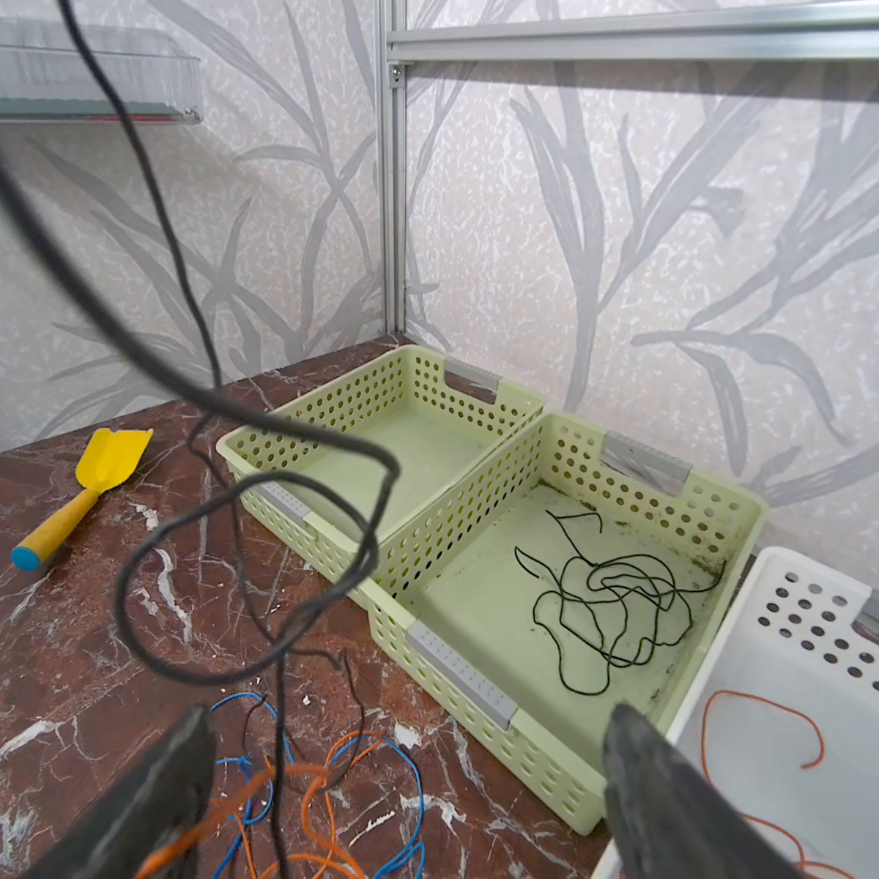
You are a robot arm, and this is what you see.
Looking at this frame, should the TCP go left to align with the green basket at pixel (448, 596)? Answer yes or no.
No.

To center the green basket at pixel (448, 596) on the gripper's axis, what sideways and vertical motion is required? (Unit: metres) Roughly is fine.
Right by 0.03 meters / down by 0.22 meters.

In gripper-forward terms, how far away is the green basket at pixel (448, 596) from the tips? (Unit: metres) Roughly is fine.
0.27 meters.

